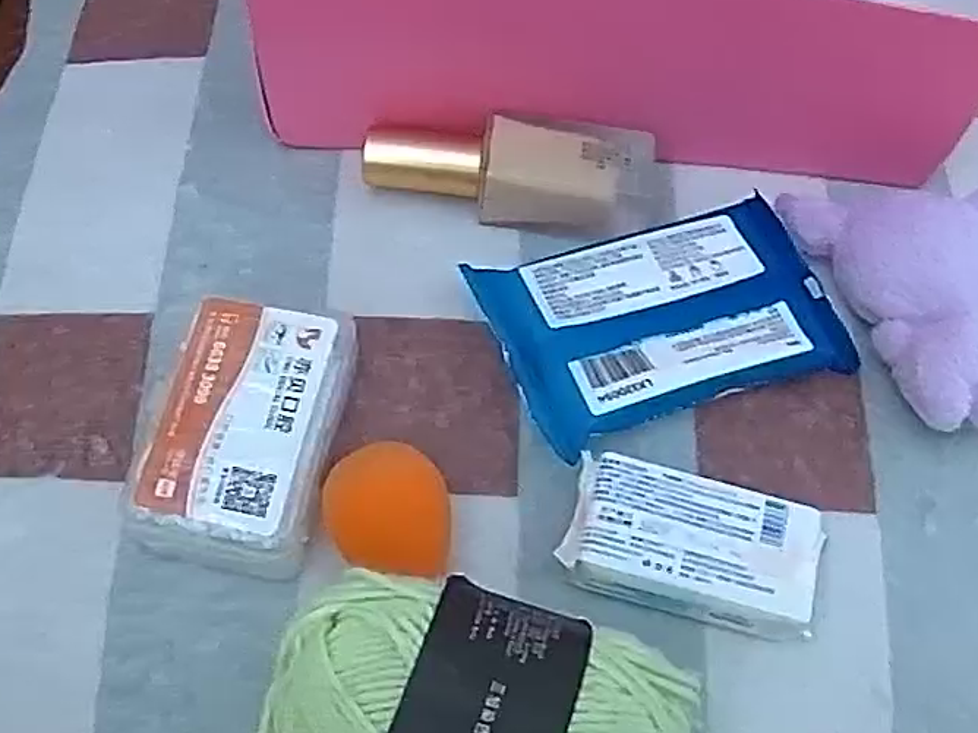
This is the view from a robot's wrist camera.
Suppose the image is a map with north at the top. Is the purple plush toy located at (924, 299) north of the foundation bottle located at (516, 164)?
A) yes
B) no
B)
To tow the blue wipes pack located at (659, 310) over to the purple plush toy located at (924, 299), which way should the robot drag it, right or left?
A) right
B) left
A)
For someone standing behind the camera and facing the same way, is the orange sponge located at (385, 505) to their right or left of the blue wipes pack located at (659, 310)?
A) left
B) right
A)
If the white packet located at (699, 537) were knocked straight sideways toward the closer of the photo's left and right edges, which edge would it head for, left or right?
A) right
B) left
A)
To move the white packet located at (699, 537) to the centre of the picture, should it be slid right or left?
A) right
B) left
B)
